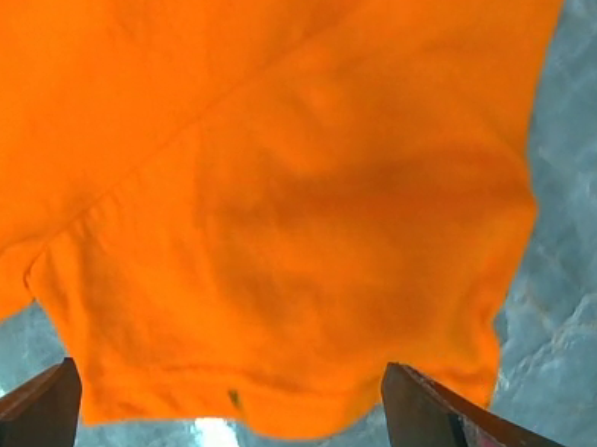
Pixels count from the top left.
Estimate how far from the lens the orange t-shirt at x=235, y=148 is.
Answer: The orange t-shirt has a depth from the camera of 8.2 inches.
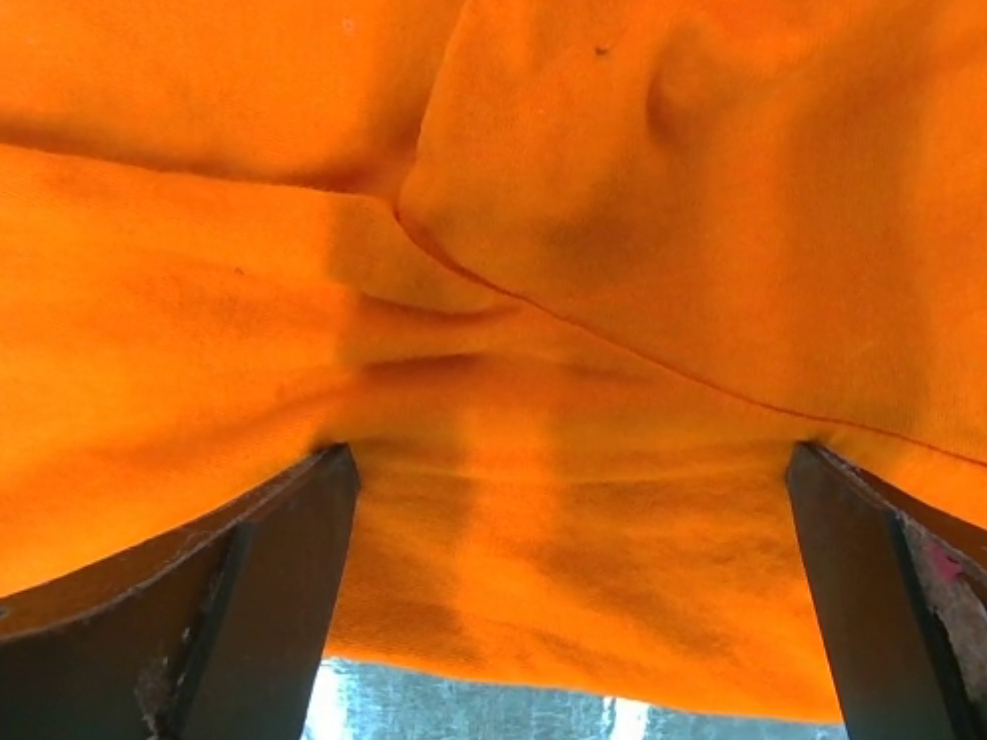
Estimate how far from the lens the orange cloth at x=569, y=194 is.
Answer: The orange cloth has a depth from the camera of 5.2 inches.
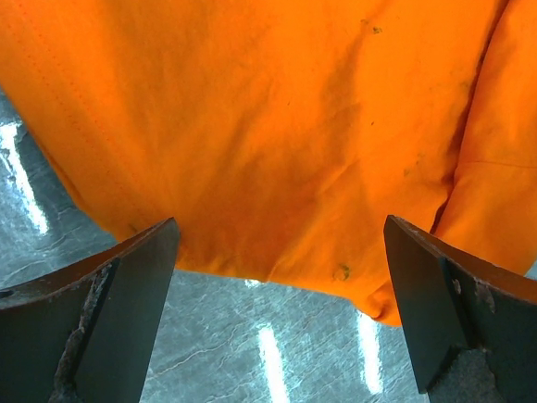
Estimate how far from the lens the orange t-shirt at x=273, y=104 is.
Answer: The orange t-shirt has a depth from the camera of 6.5 inches.
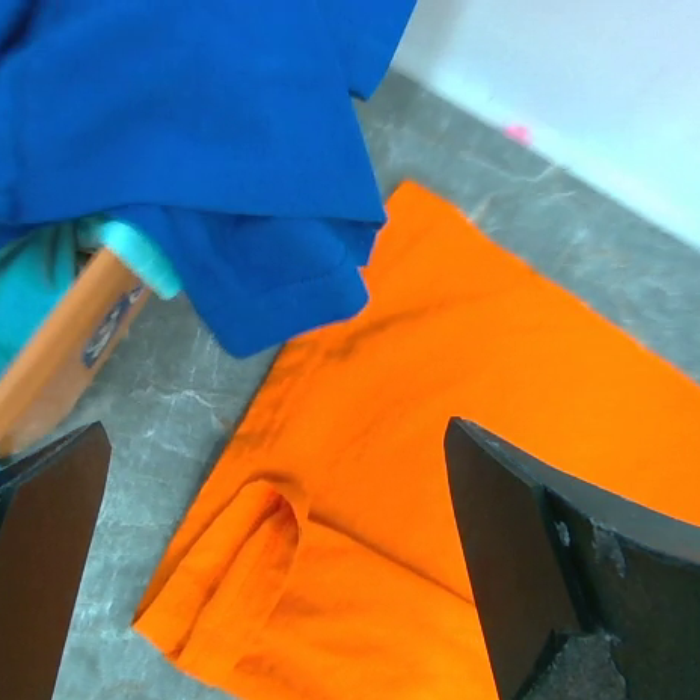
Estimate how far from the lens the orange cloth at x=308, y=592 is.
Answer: The orange cloth has a depth from the camera of 13.0 inches.
